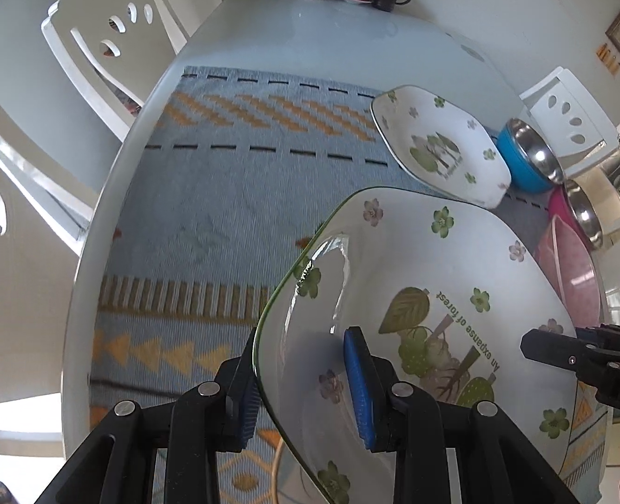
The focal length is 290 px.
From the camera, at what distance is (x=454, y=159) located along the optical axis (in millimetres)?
308

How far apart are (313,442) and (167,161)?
0.262m

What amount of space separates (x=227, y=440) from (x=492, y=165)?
15.16 inches

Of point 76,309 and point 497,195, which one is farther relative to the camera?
point 497,195

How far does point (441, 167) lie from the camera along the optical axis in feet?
0.969

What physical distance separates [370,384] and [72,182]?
0.403 metres

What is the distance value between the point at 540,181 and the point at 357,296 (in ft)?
1.104

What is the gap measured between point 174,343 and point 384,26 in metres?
0.726

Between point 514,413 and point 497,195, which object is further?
point 497,195

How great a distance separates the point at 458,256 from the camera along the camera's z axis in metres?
0.159

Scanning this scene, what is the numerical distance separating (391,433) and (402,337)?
0.255 feet

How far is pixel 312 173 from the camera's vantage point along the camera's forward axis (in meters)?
0.265

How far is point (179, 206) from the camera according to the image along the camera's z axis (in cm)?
22.6

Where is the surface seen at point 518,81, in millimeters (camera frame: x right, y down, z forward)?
(738, -613, 671)

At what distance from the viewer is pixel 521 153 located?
0.276 meters

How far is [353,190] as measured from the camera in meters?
0.265

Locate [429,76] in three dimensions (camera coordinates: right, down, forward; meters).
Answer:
(0.216, -0.317, 0.412)

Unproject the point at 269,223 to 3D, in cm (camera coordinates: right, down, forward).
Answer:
(-3.3, -2.4, 23.5)

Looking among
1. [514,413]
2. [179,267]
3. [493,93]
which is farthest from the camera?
[493,93]

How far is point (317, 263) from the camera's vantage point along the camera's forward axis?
0.120 m

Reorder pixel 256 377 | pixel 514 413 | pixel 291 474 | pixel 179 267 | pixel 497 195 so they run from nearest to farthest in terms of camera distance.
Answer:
pixel 256 377
pixel 514 413
pixel 291 474
pixel 179 267
pixel 497 195

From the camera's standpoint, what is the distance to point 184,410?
6.4 cm

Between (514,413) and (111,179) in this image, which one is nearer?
(514,413)
